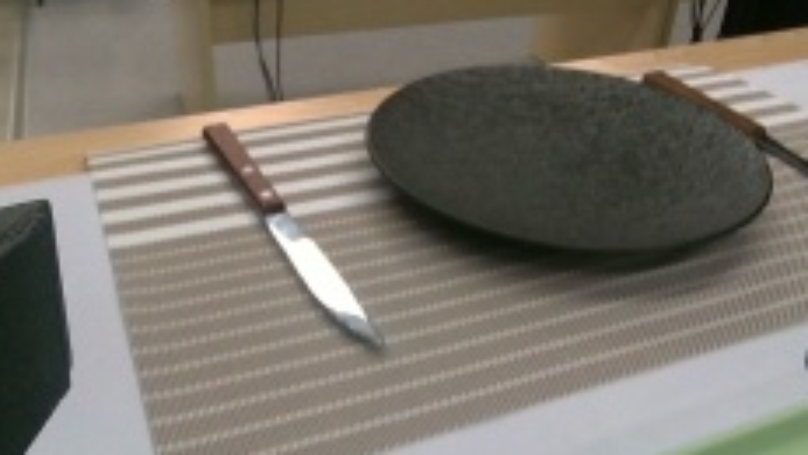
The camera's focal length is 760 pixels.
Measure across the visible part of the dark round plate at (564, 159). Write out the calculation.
True size: about 20.4 cm
Edge pixels: (368, 129), (772, 191)
Apparent size = sqrt((772 - 368)^2 + (191 - 129)^2) = 409 px
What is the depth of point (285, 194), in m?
0.400
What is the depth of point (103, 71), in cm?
237.4
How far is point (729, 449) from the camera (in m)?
0.246
